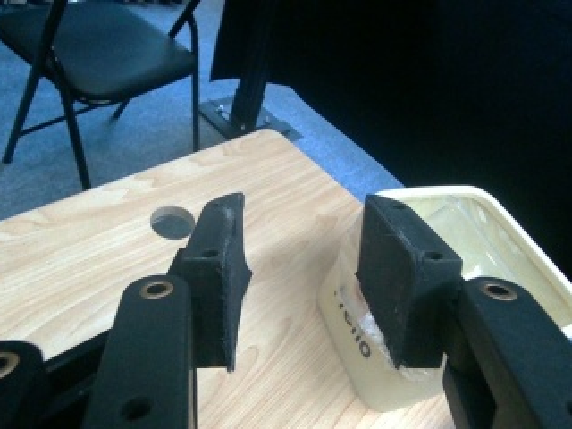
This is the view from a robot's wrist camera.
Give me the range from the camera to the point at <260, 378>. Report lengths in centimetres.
roughly 35.0 centimetres
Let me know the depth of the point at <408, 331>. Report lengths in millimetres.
roughly 84 millimetres
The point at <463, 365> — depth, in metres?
roughly 0.074 metres
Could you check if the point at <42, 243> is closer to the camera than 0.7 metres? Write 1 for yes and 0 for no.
1
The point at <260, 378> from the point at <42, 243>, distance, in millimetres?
roughly 247 millimetres
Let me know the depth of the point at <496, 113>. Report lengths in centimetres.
roughly 112.7 centimetres
